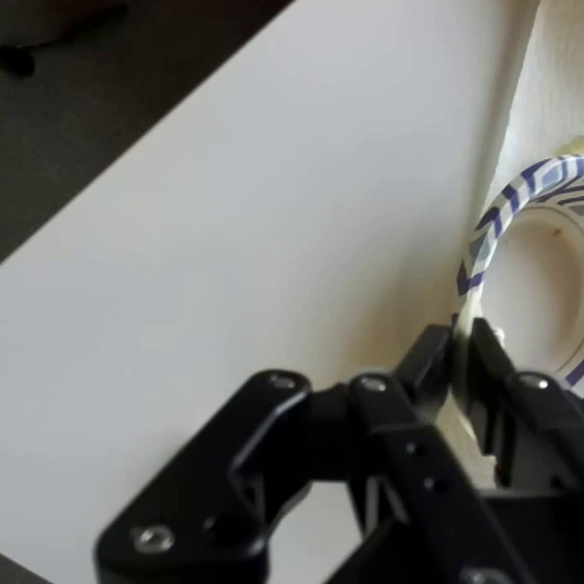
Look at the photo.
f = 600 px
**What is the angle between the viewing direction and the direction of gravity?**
Roughly 24°

